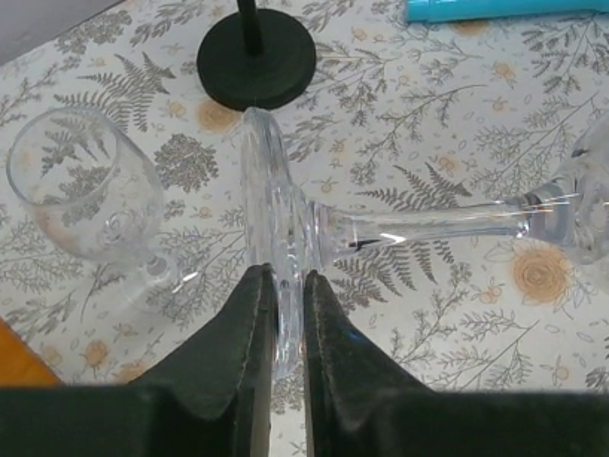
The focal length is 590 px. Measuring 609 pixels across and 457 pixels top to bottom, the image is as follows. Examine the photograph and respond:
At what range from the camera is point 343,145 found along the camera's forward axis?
0.526 m

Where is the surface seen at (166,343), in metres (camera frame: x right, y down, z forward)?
(-0.110, 0.091, 0.464)

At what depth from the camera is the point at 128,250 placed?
35.7 centimetres

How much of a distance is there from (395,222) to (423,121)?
1.294ft

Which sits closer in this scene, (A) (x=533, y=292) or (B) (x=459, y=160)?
(A) (x=533, y=292)

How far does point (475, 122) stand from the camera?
1.735 ft

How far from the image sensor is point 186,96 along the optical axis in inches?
21.81

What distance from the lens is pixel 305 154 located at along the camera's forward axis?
0.524 m

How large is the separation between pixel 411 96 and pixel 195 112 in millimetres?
203

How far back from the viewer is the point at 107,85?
0.563 metres

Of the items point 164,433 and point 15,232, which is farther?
point 15,232

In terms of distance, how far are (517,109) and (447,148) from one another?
7.8 centimetres

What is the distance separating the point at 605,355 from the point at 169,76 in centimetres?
45.1

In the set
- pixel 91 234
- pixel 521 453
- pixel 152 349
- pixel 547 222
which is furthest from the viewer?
pixel 152 349

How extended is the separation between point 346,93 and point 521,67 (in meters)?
0.168

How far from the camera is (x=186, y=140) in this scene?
53.5 cm

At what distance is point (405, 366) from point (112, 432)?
43.4cm

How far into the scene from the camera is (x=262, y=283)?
132 millimetres

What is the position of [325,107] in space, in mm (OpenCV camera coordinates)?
(19, -112, 542)

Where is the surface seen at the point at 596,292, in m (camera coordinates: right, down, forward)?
(0.231, 0.051, 0.465)

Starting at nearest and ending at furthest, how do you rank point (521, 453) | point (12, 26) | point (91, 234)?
point (521, 453) < point (91, 234) < point (12, 26)

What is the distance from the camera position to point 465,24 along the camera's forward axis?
572 mm

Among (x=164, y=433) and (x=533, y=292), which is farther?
(x=533, y=292)
